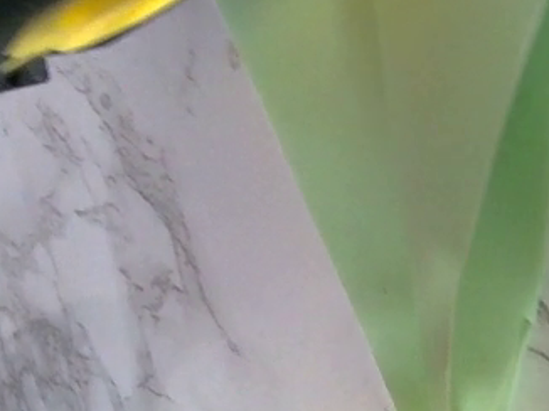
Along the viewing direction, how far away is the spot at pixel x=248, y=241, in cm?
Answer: Estimated at 12.9 centimetres.
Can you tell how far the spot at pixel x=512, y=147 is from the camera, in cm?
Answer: It's 8.0 centimetres away.
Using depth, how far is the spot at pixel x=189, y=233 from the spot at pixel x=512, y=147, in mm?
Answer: Approximately 83 millimetres.
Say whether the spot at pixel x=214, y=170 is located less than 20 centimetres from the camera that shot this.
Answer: yes
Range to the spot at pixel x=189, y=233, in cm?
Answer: 14.7 centimetres from the camera.
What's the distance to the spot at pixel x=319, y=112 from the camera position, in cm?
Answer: 10.8 centimetres.
